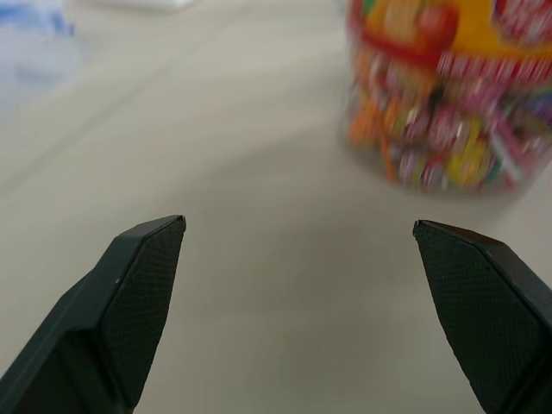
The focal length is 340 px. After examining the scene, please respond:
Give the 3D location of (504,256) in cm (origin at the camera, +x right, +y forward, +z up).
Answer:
(4.8, 7.0, -1.0)

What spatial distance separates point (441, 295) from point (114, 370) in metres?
0.077

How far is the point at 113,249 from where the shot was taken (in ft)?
0.233

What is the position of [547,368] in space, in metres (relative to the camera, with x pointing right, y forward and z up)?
(0.046, 0.056, -0.027)

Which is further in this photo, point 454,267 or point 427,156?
point 427,156

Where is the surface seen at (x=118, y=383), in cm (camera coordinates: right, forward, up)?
(-2.9, 6.3, -3.3)

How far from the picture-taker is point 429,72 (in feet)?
0.522

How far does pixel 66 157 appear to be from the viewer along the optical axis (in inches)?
9.47

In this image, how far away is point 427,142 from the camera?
7.26 inches

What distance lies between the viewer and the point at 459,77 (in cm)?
15.4

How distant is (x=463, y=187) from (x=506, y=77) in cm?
6.7

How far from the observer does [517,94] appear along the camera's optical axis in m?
0.153

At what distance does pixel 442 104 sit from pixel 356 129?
0.056 m

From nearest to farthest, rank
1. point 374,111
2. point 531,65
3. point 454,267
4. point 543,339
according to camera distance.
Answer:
1. point 543,339
2. point 454,267
3. point 531,65
4. point 374,111

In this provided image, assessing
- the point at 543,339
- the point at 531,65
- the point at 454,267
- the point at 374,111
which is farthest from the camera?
the point at 374,111

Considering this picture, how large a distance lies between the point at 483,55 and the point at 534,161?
0.080 m

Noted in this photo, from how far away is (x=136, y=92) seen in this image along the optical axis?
11.43 inches

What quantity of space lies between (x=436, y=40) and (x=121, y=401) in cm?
17.0

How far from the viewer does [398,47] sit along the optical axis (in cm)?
16.1

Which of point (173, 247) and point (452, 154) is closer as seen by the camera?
point (173, 247)

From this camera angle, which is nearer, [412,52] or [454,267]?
[454,267]

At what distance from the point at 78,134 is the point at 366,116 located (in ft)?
0.694

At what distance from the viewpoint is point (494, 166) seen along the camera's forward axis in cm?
18.4
